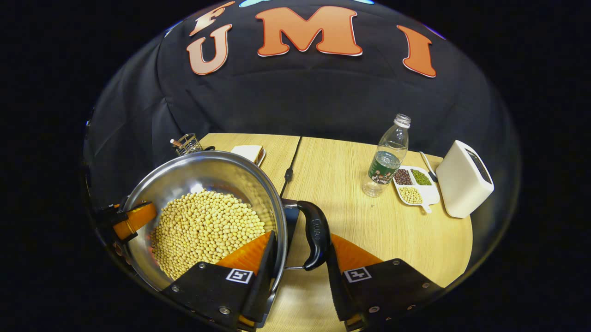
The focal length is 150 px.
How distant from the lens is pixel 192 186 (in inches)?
9.05

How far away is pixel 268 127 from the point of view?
637 mm

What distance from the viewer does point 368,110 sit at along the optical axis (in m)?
0.475

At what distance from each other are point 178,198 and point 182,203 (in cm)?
1.5

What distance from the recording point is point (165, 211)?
195mm

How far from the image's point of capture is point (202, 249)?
16.9 centimetres

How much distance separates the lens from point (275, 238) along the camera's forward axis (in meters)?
0.136

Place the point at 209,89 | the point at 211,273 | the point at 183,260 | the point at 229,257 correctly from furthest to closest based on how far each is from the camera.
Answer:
the point at 209,89 → the point at 183,260 → the point at 229,257 → the point at 211,273

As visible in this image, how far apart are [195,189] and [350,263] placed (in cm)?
26.4

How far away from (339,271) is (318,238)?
1.83 inches

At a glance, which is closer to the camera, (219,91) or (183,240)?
(183,240)

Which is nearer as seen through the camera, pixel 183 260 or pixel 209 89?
pixel 183 260

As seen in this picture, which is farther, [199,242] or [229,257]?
[199,242]

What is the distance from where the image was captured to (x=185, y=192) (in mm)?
225

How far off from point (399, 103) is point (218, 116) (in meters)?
0.751

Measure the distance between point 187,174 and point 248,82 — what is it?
505 millimetres

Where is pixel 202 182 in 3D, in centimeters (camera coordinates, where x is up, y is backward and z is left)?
(-0.5, -23.2, 15.7)

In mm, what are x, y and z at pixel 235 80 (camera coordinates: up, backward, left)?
(459, -459, 233)

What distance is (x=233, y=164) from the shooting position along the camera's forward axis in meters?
0.194

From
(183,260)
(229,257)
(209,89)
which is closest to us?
(229,257)

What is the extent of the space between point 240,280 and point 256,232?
128mm

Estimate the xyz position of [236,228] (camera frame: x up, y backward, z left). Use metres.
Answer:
(-0.078, -0.196, 0.081)

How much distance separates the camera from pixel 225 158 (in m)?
0.196
